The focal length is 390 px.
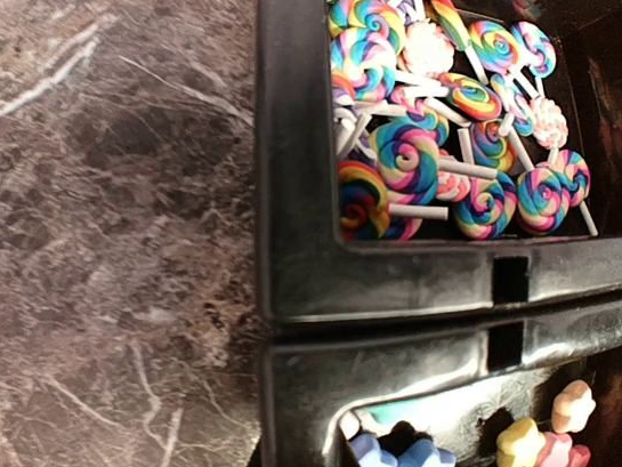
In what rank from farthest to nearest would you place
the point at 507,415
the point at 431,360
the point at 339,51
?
the point at 507,415
the point at 339,51
the point at 431,360

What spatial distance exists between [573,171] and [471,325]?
0.390 feet

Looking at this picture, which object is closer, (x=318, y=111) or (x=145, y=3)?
(x=318, y=111)

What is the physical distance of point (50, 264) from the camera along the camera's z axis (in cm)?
13.5

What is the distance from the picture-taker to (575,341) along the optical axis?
0.068m

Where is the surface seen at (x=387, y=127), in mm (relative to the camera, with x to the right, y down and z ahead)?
(23, -32, 115)

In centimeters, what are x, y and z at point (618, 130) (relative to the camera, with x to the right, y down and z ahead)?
(14.1, -4.6, 13.7)

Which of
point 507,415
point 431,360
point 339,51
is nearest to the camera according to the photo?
point 431,360

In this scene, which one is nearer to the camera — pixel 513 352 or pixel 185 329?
pixel 513 352

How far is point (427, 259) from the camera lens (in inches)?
2.41

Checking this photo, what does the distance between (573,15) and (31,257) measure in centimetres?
26.3

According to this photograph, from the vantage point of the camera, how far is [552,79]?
152 millimetres

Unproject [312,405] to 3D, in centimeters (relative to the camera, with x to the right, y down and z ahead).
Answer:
(0.0, 2.7, 5.8)

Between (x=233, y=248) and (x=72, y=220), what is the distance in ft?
0.221

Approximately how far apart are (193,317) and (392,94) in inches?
4.30

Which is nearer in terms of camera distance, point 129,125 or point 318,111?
point 318,111

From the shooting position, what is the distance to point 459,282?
61mm

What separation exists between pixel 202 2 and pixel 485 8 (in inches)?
4.89

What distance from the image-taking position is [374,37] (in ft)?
0.372

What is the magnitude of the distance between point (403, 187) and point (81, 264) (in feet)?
0.406

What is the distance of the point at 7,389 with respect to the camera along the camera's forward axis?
0.129 meters

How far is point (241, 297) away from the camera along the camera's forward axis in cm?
14.9

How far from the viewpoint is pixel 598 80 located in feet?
0.464
